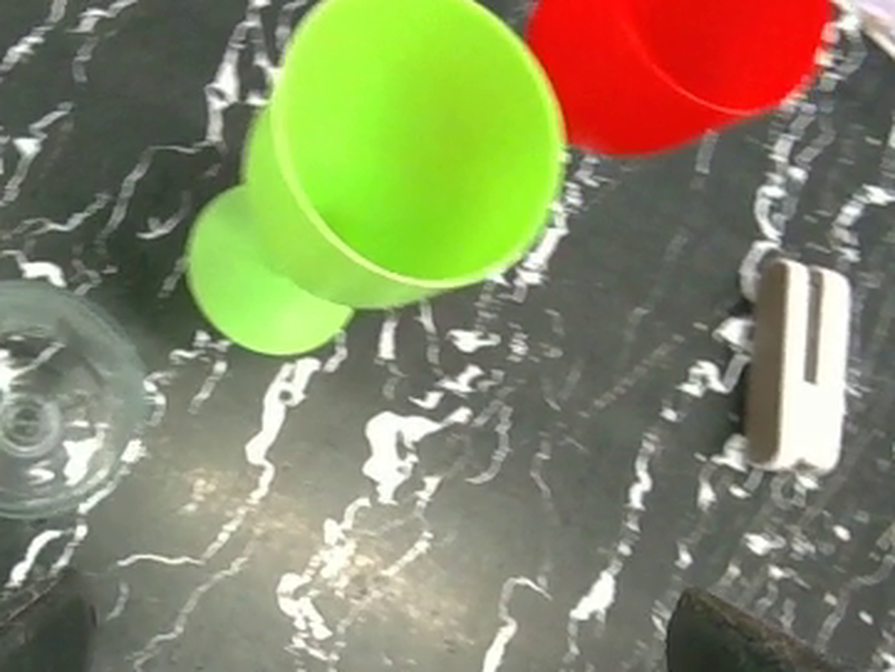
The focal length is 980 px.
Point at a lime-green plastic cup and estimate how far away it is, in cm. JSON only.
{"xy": [407, 142], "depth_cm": 31.2}
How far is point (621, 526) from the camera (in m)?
0.469
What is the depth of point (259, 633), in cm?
40.7
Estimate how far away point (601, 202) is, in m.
0.471
